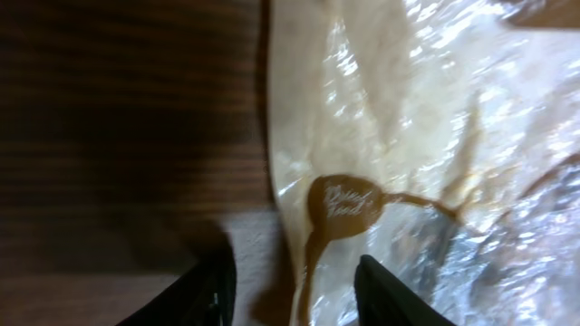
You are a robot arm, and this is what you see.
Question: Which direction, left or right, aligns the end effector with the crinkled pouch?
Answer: right

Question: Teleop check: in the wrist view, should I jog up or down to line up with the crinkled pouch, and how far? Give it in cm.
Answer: up by 5.5cm

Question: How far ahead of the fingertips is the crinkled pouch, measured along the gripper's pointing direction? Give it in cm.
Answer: 1.6cm

